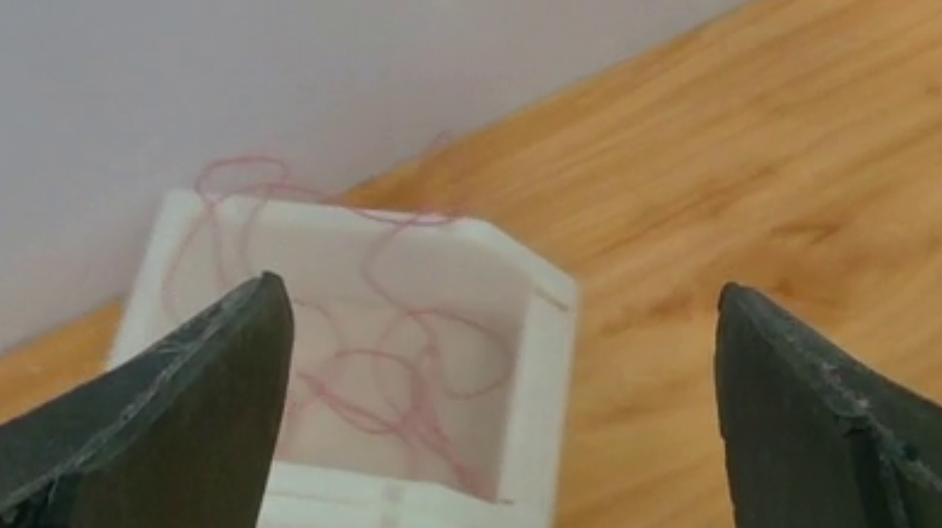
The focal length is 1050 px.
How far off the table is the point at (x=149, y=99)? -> 126 mm
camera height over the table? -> 467 mm
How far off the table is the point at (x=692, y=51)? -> 0 mm
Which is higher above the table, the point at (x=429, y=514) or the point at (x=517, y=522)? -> the point at (x=429, y=514)
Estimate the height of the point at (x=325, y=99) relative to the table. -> 78 mm
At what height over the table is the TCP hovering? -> 328 mm
